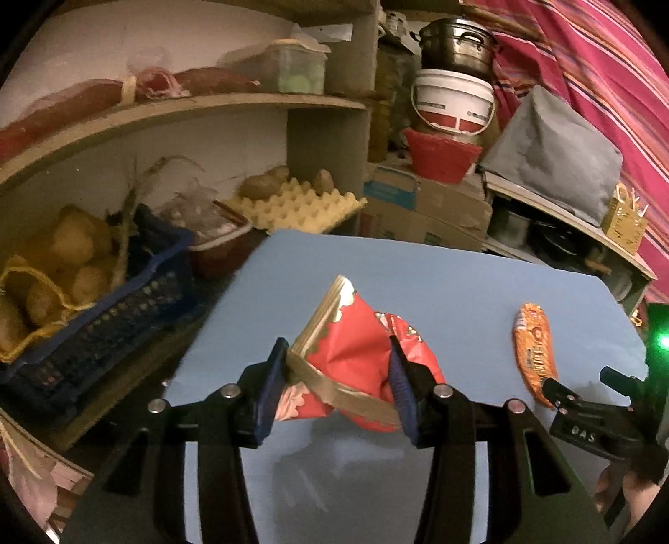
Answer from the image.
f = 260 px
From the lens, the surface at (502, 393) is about 7.3in away.
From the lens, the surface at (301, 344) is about 4.0in away.
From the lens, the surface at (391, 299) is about 11.3in away.
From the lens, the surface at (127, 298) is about 9.3in away.
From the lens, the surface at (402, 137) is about 36.4in away.
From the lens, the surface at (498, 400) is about 7.0in away.
